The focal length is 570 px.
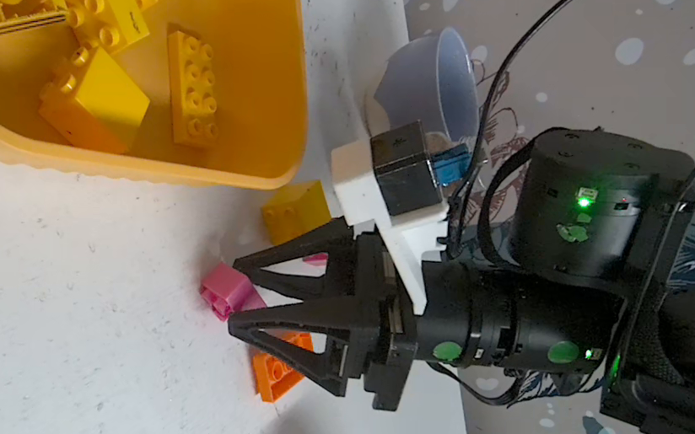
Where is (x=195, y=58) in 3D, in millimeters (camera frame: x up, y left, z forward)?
(94, 97, 358)

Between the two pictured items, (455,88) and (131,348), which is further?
(455,88)

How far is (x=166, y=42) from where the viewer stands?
34.9 centimetres

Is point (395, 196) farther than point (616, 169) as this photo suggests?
No

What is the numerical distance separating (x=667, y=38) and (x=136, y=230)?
58.9cm

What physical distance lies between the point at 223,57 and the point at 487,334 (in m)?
0.230

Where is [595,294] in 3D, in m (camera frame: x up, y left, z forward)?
(-0.041, -0.126, 0.357)

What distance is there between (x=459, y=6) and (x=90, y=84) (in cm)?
59.3

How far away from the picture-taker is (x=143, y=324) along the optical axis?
0.308 m

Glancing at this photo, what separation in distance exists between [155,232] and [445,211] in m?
0.159

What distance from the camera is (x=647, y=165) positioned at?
1.046 ft

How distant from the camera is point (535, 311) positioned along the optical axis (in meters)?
0.351

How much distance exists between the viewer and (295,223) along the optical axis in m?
0.421

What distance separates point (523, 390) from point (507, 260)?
48.9 cm

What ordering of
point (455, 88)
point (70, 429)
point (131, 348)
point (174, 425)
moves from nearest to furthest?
point (70, 429) < point (131, 348) < point (174, 425) < point (455, 88)

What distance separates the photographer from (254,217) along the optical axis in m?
0.417

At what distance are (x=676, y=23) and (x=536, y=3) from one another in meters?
0.127

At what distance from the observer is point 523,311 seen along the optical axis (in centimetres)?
35.0

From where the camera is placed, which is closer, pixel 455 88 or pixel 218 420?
pixel 218 420

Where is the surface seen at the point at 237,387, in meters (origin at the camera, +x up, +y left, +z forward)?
(-0.108, 0.074, 0.378)

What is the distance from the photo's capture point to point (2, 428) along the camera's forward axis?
0.726 ft

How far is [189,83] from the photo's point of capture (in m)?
0.348

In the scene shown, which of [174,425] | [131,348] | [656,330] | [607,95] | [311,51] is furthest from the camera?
[607,95]
